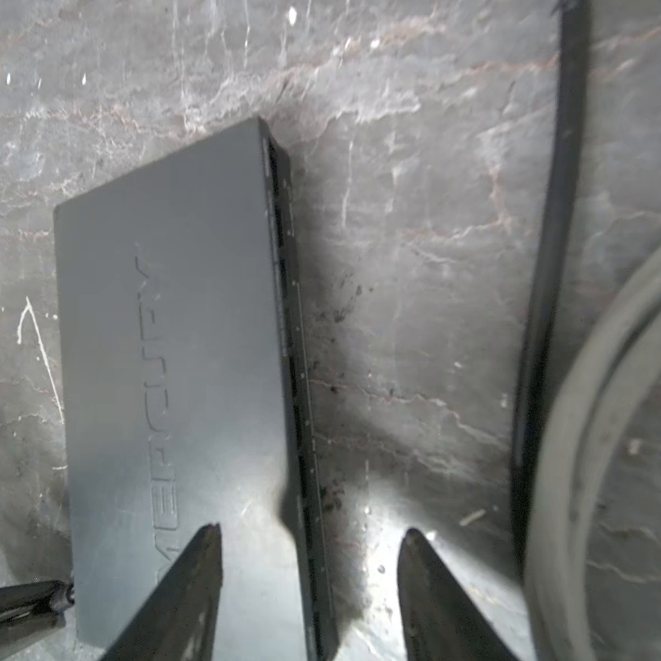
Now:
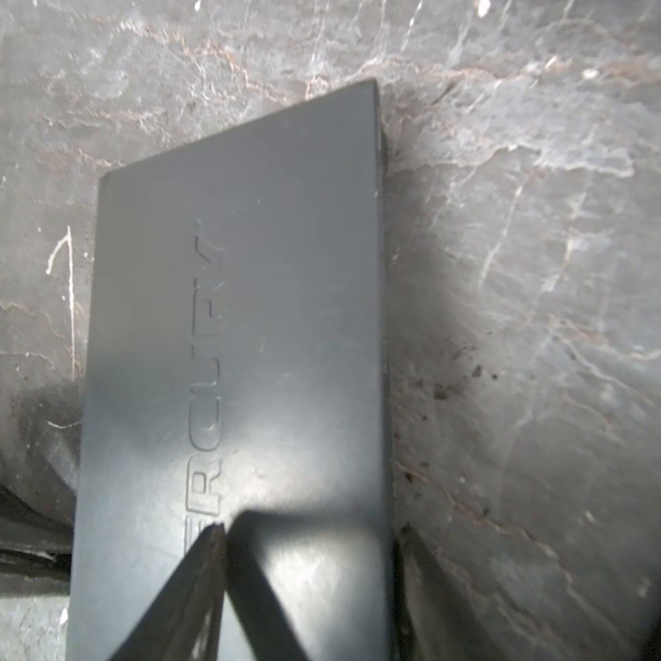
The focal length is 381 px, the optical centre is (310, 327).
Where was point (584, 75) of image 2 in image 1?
[371, 46]
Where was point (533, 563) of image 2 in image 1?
[431, 415]
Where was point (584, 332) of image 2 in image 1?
[419, 232]
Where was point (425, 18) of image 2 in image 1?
[255, 37]
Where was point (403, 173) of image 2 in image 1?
hidden
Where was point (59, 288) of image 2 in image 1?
[32, 352]
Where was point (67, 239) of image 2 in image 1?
[28, 308]
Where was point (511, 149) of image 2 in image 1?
[338, 117]
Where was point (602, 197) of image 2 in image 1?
[405, 130]
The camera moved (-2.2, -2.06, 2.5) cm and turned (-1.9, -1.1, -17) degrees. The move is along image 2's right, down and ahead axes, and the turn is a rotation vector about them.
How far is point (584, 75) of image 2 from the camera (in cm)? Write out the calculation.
Same point in image 1: (371, 46)
Lens distortion: small, but non-square pixels can throw off triangulation
Depth ≈ 9.6 cm
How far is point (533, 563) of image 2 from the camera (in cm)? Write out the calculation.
Same point in image 1: (431, 415)
Lens distortion: small, but non-square pixels can throw off triangulation
Depth ≈ 8.8 cm
